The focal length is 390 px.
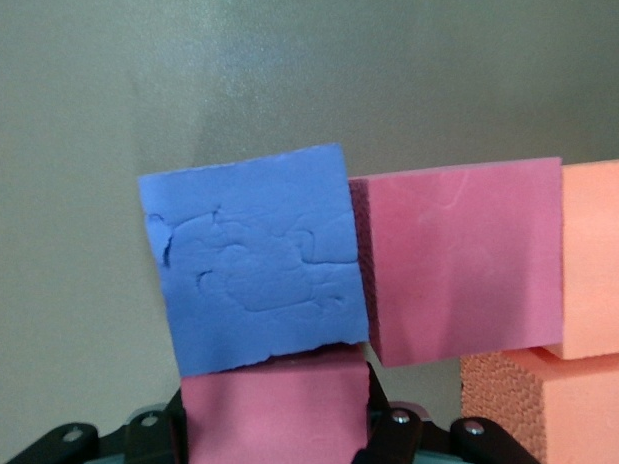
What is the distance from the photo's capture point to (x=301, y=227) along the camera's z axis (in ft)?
0.354

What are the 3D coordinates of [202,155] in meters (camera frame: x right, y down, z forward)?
(-0.046, -0.033, 0.166)

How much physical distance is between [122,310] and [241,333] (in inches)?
3.48

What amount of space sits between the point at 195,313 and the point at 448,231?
7.6 cm

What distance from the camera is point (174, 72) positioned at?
16.1cm

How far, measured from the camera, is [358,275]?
111mm

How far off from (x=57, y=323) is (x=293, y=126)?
0.447 ft

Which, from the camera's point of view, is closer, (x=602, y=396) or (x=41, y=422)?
(x=602, y=396)

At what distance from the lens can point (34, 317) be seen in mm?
170

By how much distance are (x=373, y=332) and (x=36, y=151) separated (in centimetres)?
15.5

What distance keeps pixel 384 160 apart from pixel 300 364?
97 mm

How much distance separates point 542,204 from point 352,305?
0.204ft

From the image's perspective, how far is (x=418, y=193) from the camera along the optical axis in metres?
0.109

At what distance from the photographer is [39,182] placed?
0.533ft

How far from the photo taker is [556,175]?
110 mm

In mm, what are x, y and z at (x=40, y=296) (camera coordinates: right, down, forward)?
(-119, 28, 169)

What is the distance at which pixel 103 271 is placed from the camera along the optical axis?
0.555 feet

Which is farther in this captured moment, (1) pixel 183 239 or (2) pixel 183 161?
(2) pixel 183 161

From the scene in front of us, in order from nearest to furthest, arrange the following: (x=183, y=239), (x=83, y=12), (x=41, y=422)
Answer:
(x=183, y=239)
(x=83, y=12)
(x=41, y=422)

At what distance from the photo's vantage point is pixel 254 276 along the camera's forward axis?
109mm

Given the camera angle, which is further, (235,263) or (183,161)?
(183,161)

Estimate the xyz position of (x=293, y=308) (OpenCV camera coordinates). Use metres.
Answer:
(-0.005, 0.022, 0.111)

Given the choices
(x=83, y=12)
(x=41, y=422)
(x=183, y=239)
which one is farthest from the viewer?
(x=41, y=422)
